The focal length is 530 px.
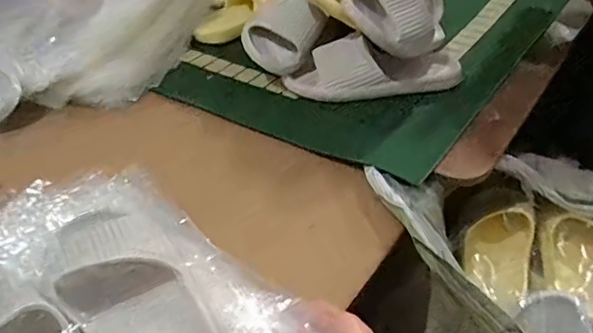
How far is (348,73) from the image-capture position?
0.79 meters

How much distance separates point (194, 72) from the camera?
0.91m

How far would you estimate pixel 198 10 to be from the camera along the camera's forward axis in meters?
1.02

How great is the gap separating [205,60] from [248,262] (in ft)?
1.51

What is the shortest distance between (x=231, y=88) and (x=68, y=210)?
0.35 m

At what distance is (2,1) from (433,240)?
867mm

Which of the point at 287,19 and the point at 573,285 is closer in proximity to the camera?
the point at 573,285

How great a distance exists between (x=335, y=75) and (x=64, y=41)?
43.1 centimetres

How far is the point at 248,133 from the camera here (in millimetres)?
770

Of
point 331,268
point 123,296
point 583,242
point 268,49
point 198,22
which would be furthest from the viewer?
point 198,22

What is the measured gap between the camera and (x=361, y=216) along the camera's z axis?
0.62 meters

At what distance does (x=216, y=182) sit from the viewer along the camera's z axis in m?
0.71

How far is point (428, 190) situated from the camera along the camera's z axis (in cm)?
65.7

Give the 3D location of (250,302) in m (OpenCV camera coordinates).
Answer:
(-0.042, 0.127, 0.493)

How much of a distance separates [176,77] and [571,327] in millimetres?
697

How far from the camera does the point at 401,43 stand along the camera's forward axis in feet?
2.46

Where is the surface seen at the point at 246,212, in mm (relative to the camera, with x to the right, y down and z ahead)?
(-61, 57, 656)

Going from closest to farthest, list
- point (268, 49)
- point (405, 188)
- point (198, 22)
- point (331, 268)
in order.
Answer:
point (331, 268) → point (405, 188) → point (268, 49) → point (198, 22)

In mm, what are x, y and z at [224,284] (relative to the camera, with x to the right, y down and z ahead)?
(-69, 114, 512)

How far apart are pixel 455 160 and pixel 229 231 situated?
0.32m

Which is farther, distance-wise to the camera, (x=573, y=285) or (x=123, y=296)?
(x=573, y=285)

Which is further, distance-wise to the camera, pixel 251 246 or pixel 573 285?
pixel 573 285

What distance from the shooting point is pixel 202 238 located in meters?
0.57
